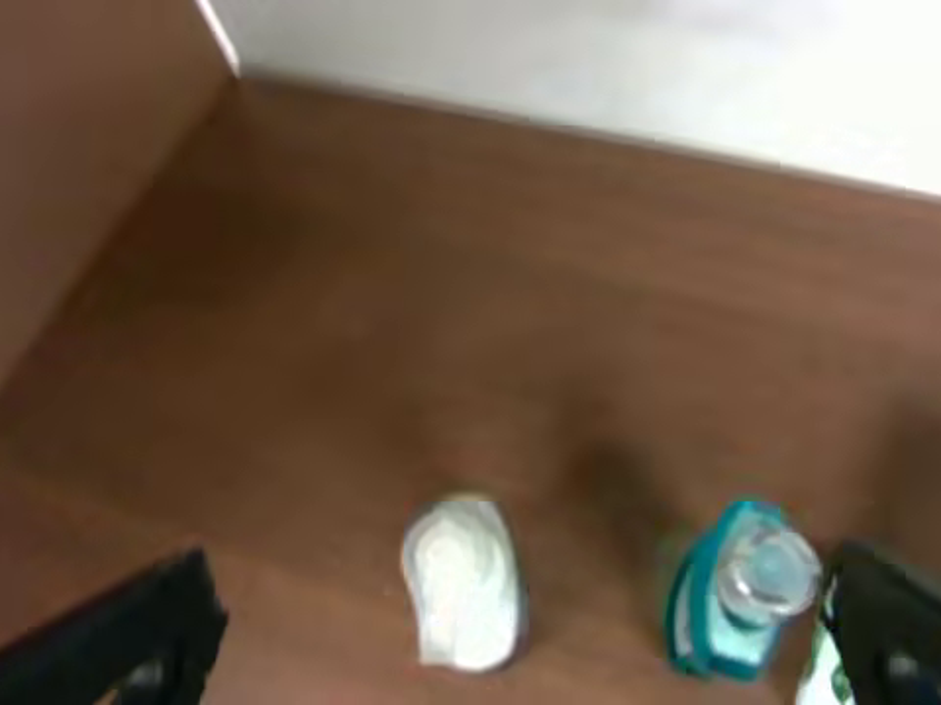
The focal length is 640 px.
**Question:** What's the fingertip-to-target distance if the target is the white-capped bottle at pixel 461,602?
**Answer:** 183 millimeters

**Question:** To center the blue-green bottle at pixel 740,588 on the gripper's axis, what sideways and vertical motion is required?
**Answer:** right by 76 millimeters, then down by 106 millimeters

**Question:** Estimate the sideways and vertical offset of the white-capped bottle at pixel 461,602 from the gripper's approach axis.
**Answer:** left by 29 millimeters, then down by 135 millimeters

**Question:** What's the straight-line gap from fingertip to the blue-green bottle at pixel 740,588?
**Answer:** 164 millimeters

